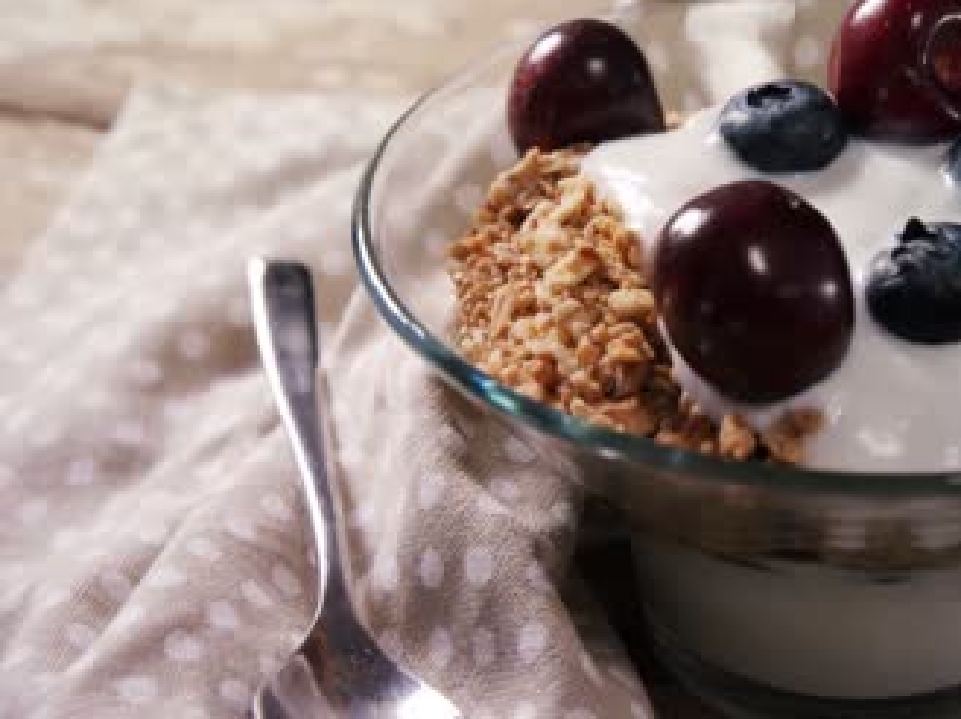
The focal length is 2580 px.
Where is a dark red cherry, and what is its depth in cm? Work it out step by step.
Pixel: (755, 290)
Edge pixels: (711, 191), (798, 390)
Apparent span = sqrt((798 - 711)^2 + (390 - 191)^2) = 217 px
Physical span ≈ 2.4 cm
Distance = focal length * physical span / apparent span = 2580 * 2.4 / 217 = 28.5 cm
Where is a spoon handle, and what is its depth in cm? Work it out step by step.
Pixel: (302, 404)
Edge pixels: (273, 261), (343, 603)
Apparent span = sqrt((343 - 273)^2 + (603 - 261)^2) = 349 px
Physical span ≈ 4.8 cm
Distance = focal length * physical span / apparent span = 2580 * 4.8 / 349 = 35.5 cm
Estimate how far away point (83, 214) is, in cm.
40.7
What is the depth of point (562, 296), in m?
0.301
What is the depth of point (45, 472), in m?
0.348
